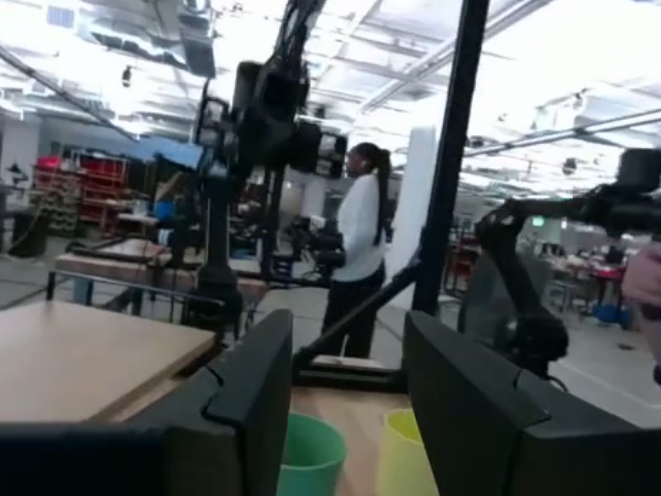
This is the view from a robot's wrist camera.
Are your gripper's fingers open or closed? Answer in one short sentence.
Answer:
My gripper's fingers are open, with a gap between them.
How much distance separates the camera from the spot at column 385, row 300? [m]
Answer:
0.79
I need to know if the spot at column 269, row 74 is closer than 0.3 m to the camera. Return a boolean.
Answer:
False
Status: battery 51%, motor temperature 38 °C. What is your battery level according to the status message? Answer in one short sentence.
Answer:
My battery level is 51%.
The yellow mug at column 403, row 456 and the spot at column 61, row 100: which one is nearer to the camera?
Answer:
yellow mug at column 403, row 456
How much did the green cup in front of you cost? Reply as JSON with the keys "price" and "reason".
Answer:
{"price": null, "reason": "The cost of the green cup can't be told from the photo."}
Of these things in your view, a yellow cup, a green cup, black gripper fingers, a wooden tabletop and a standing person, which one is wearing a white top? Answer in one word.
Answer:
Person
